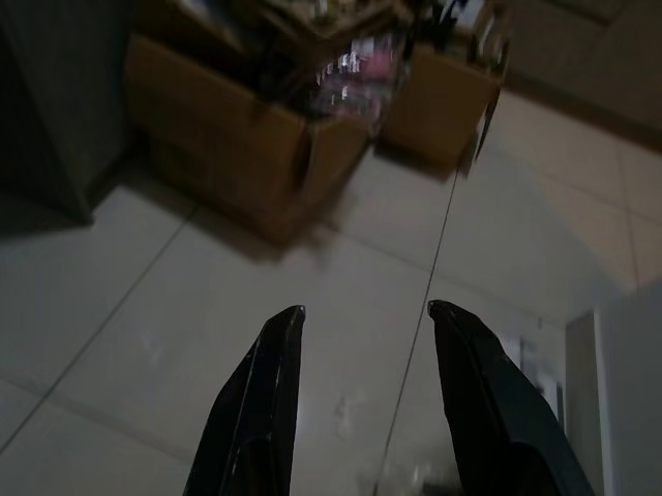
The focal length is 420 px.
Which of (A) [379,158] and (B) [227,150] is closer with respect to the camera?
(B) [227,150]

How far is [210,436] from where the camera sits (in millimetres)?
69

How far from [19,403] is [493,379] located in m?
0.841

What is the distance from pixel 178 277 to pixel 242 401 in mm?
834

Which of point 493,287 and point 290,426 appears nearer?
point 290,426

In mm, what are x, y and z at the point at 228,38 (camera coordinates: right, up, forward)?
(-172, 347, 710)

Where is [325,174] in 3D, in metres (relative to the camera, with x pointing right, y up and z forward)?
(-0.009, 0.139, 0.851)

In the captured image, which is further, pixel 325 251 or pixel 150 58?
pixel 325 251

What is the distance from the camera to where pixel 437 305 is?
0.119m

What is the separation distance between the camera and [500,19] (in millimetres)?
1032

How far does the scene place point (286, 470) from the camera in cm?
7.9

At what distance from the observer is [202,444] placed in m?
0.067

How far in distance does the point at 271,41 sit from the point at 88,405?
685 mm

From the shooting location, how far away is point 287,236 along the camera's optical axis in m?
0.920

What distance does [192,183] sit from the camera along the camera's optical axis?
91.2 centimetres

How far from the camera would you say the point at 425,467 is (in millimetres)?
742

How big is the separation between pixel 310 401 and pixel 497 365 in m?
0.752
